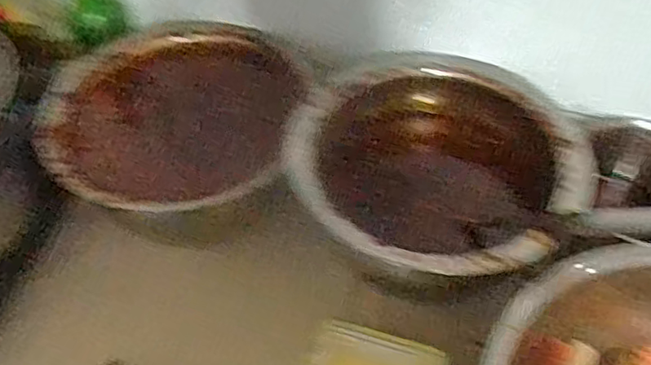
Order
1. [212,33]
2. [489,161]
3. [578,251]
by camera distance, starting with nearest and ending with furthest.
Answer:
1. [578,251]
2. [489,161]
3. [212,33]

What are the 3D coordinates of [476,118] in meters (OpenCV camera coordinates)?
(0.167, -0.071, 0.693)

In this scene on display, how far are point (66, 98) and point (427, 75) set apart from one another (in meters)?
0.398

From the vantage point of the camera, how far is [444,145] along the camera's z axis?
2.311ft

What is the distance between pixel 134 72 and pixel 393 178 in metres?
0.338

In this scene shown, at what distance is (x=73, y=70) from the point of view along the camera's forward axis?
71.0 centimetres

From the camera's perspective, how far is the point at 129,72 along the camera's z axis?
0.751 meters

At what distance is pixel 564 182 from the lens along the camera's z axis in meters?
0.597

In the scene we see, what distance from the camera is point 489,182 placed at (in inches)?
27.06

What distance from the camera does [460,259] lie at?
21.80 inches

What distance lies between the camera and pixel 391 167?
716mm

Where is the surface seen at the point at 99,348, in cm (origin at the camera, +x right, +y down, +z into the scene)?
(-24.7, 18.1, 68.1)

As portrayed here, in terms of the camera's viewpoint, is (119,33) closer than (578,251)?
No

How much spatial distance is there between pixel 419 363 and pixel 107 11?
20.78 inches

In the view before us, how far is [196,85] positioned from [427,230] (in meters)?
0.340

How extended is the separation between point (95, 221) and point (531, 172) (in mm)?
478

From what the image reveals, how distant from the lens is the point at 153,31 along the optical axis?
2.456 ft

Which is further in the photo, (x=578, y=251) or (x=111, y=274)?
(x=111, y=274)

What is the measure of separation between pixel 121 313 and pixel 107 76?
0.901 feet

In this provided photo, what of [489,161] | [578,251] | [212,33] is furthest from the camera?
[212,33]

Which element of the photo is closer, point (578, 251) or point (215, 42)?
point (578, 251)

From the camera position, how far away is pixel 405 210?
2.333 ft

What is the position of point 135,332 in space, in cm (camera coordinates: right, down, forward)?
(-21.0, 16.5, 68.8)
